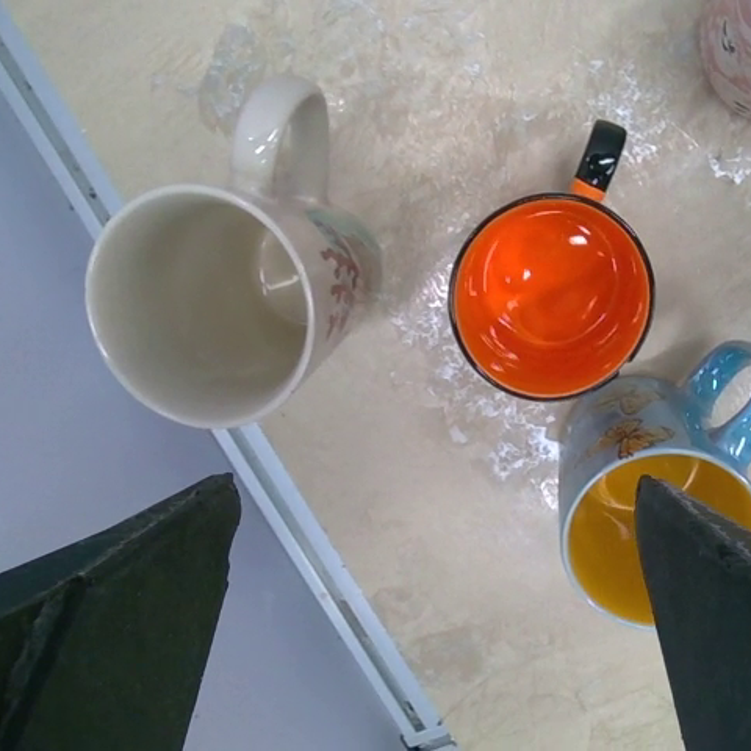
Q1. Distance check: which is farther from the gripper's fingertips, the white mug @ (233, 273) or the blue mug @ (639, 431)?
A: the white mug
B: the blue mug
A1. A

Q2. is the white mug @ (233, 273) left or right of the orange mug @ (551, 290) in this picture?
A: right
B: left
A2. B

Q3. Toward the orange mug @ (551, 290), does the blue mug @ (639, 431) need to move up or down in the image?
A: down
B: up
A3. B

